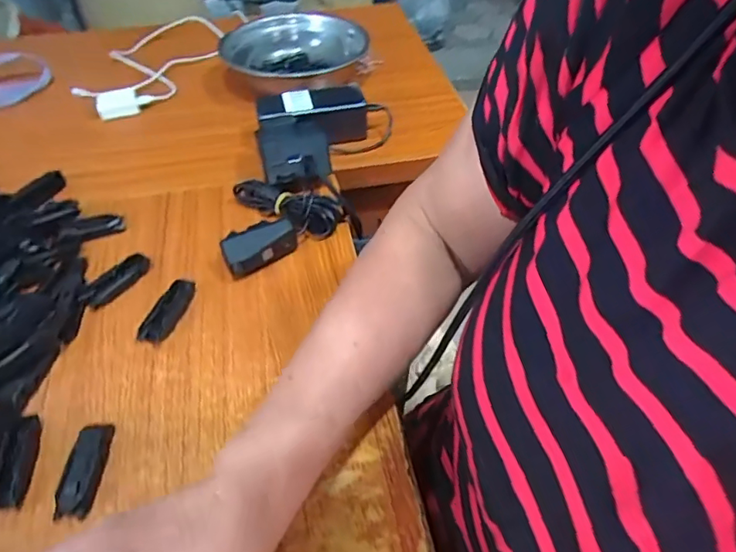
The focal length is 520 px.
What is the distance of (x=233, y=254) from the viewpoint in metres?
0.465

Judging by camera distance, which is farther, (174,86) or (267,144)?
(174,86)

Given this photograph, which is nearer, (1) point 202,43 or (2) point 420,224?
(2) point 420,224

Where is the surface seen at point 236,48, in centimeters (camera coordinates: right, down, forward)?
(-19.0, -32.8, 75.1)

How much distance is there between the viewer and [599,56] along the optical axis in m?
0.195

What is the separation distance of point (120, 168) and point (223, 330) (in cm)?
28.7

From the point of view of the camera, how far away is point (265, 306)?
46.0 cm

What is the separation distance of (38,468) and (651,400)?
387 mm

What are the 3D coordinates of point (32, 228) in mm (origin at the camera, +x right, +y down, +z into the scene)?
(-322, -46, 501)

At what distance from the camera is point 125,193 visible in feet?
1.891

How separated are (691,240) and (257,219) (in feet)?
1.449

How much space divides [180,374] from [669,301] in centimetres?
35.6

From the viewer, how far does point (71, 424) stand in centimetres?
38.7

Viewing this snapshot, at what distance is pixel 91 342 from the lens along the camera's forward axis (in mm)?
440

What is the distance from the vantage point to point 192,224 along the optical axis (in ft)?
1.744

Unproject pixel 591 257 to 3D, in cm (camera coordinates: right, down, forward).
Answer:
(8.4, -0.7, 19.7)

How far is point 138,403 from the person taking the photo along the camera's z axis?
1.325 ft

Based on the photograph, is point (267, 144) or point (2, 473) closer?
point (2, 473)

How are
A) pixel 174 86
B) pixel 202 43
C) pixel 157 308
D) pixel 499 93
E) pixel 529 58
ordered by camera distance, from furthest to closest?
pixel 202 43 > pixel 174 86 > pixel 157 308 > pixel 499 93 > pixel 529 58

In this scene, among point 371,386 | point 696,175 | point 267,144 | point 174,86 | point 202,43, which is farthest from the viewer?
point 202,43

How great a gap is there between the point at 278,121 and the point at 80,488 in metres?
0.386

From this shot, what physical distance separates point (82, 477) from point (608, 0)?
1.320 feet

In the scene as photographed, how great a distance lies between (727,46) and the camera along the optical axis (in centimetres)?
15.7
